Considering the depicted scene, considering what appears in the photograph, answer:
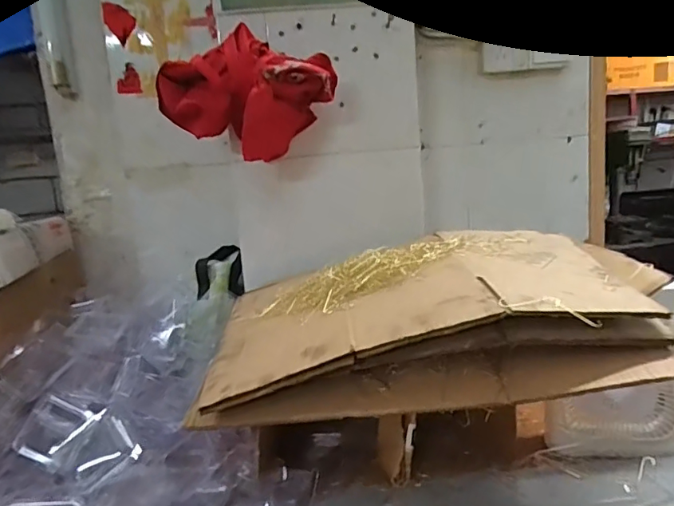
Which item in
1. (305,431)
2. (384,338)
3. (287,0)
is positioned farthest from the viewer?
(287,0)

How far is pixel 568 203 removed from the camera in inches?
43.71

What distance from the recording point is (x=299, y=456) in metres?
0.739

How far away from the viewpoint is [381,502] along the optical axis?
679 mm

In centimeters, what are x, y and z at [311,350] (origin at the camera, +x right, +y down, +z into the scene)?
(-2.8, 10.9, 57.8)

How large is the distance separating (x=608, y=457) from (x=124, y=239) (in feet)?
3.194

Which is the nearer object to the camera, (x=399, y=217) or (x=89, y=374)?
(x=89, y=374)

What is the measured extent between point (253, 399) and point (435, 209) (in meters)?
0.660

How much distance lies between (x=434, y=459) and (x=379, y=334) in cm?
35.6

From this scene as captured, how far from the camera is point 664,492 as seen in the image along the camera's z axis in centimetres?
65.5

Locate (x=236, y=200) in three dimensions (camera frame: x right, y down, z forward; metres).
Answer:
(-0.177, -0.092, 0.915)

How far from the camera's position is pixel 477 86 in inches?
41.71

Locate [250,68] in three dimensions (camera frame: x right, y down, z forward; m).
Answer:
(-0.132, -0.282, 0.790)

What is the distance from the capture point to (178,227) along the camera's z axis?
113.4cm

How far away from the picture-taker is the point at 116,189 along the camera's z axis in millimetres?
1083

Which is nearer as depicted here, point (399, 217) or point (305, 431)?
point (305, 431)

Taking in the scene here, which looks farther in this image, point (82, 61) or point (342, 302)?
point (82, 61)

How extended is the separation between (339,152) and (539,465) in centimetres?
59.6

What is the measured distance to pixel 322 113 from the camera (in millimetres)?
918

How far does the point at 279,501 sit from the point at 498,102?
2.810ft

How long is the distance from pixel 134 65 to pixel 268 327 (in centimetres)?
67.4

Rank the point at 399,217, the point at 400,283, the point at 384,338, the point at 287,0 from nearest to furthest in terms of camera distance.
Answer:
the point at 384,338
the point at 400,283
the point at 287,0
the point at 399,217

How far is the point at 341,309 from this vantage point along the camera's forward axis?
660 mm
